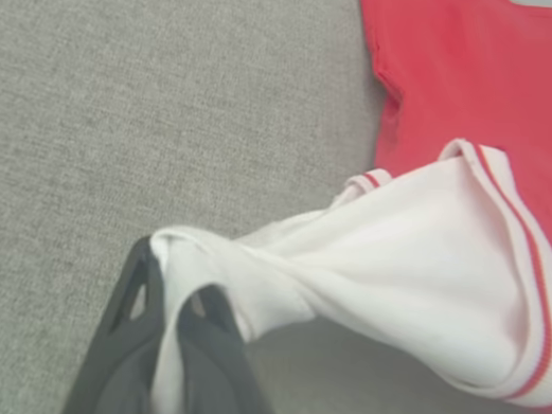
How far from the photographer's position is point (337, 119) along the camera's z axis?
0.785 ft

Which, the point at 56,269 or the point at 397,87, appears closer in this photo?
the point at 56,269

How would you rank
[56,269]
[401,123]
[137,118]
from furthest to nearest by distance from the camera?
[401,123] → [137,118] → [56,269]

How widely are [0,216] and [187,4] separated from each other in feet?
0.493

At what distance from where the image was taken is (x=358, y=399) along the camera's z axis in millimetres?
171

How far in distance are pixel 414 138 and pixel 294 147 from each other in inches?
2.23

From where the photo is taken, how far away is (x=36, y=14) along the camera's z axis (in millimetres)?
210

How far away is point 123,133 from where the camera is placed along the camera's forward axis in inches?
7.48

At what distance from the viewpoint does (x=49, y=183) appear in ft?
0.545

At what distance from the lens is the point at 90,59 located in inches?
8.10

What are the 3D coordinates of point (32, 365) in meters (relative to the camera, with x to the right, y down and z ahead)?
(-0.068, 0.045, 0.137)

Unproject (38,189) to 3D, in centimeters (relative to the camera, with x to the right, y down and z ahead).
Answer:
(-7.9, -0.6, 16.4)

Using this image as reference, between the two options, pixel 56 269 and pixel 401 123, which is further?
pixel 401 123

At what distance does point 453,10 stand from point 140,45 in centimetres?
21.2

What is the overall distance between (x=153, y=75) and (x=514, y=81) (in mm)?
210

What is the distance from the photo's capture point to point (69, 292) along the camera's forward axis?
0.494ft

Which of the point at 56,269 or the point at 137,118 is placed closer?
the point at 56,269

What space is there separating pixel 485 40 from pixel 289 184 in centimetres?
19.0

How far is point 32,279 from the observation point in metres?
0.148

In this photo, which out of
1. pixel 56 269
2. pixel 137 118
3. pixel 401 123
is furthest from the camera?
pixel 401 123

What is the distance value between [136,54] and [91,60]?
0.020 meters

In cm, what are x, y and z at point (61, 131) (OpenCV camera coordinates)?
(-7.8, -2.8, 18.0)

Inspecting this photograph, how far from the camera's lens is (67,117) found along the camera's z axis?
184mm
